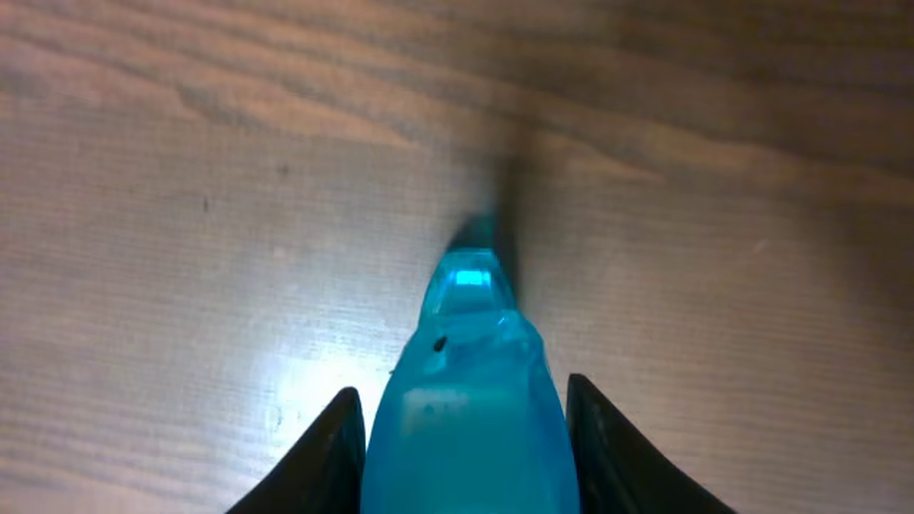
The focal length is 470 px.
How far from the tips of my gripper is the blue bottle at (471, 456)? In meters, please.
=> 0.025 meters
